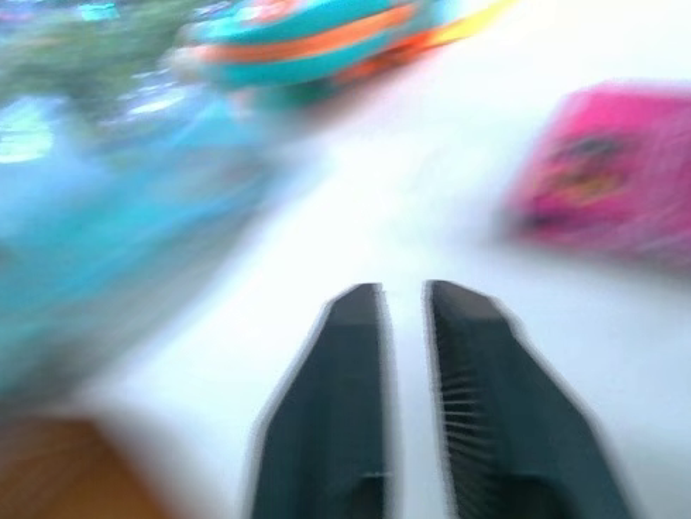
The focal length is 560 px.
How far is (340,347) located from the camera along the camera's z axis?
0.239 feet

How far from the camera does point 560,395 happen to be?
0.07 meters

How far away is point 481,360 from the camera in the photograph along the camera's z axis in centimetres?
7.1

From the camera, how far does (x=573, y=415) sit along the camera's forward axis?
0.218ft

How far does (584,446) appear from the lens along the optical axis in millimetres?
64

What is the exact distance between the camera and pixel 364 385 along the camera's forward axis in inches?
2.65

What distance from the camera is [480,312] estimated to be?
8.0 centimetres
